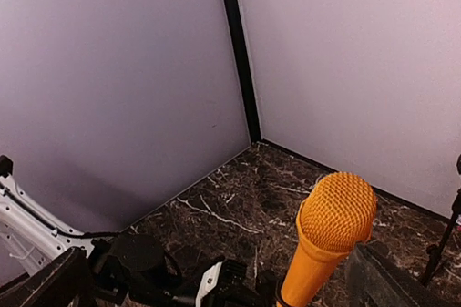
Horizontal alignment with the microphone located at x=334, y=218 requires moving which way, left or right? right
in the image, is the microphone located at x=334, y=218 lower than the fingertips no
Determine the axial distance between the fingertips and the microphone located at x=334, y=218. 0.057 m
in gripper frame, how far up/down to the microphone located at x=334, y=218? down 0.037 m
